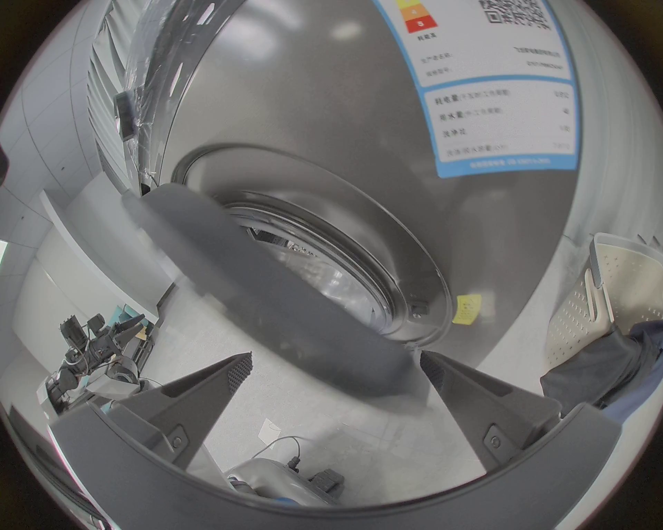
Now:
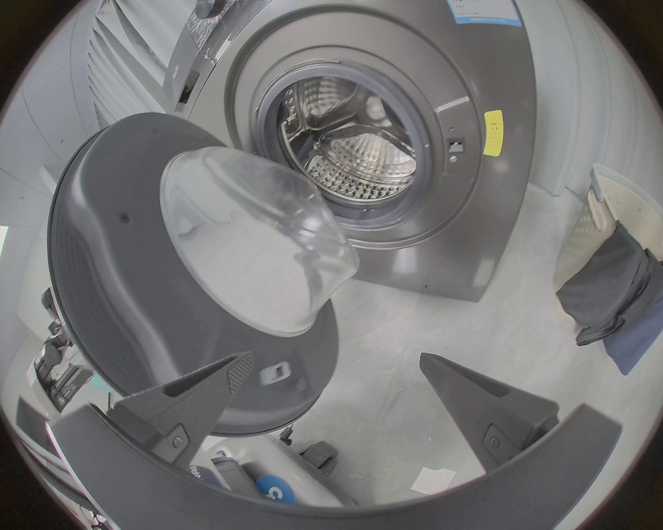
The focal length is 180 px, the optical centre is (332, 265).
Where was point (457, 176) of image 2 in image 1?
[421, 326]
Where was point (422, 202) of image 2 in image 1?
[387, 333]
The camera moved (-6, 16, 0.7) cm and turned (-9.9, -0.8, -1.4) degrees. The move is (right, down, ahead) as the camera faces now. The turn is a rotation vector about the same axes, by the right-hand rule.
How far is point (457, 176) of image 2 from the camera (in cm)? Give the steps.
Match in image 1: (421, 326)
Lens distortion: too large to triangulate
Depth ~ 19.5 cm
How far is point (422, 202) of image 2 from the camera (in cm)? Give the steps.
Match in image 1: (387, 333)
Lens distortion: too large to triangulate
Depth ~ 26.1 cm
